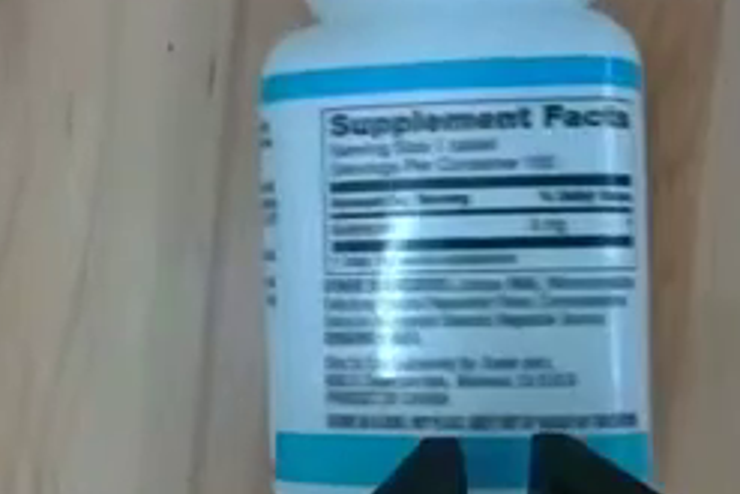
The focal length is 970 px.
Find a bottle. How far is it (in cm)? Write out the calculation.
Pixel: (450, 94)
Opposite edges: (261, 183), (642, 172)
Size in the image = √((642 − 261)² + (183 − 172)²) = 381 px
Actual size ≈ 4.5 cm
Depth = focal length × actual size ÷ size in the image = 970 × 4.5 ÷ 381 = 11.5 cm
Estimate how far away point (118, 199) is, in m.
0.166
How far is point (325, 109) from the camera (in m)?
0.113
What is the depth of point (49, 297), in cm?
16.8
